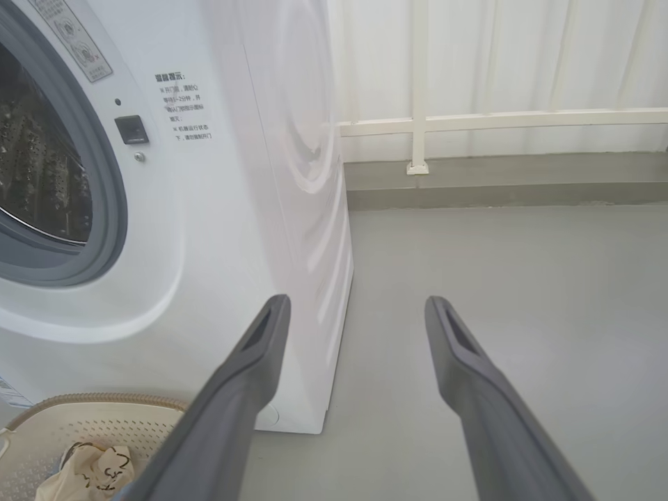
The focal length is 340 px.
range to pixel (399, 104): 117cm
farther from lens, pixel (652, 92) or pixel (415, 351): pixel (652, 92)
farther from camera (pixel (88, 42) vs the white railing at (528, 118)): the white railing at (528, 118)
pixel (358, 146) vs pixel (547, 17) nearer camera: pixel (547, 17)
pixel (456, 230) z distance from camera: 100cm
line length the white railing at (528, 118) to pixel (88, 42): 116cm
